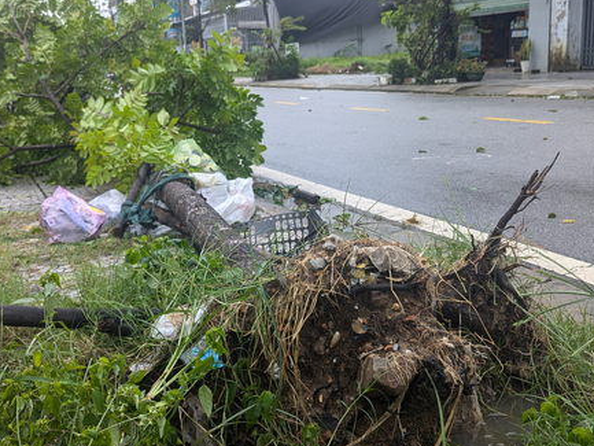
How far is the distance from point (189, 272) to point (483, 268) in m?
1.12

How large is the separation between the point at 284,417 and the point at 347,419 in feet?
0.62

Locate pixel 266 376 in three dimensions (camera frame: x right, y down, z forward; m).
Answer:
(-0.10, 0.49, 2.13)

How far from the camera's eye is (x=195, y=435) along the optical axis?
1.99 m

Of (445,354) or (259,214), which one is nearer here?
(445,354)

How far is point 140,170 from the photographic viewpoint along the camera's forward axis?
480 cm

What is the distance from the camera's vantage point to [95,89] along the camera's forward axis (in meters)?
6.45

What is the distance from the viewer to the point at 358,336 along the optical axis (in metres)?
2.05

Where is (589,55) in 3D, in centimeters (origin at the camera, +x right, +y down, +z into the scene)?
(839, -482, 1955)

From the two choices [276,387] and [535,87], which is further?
[535,87]

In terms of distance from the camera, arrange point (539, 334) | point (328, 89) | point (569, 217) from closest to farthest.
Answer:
point (539, 334), point (569, 217), point (328, 89)

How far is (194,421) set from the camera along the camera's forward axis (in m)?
1.95

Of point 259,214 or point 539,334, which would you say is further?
point 259,214

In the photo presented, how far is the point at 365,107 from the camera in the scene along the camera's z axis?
46.2ft

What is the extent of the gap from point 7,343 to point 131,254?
0.58 metres

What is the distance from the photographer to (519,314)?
2408 millimetres

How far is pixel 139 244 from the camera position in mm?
3262

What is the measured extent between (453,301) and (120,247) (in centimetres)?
247

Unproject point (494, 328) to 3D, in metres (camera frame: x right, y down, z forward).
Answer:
(0.69, 0.37, 2.36)

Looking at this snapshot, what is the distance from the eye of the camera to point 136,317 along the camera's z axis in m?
2.41

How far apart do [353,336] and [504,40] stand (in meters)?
24.3

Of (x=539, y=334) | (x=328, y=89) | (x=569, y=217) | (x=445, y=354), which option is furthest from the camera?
(x=328, y=89)

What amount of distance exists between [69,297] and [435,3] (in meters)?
17.1
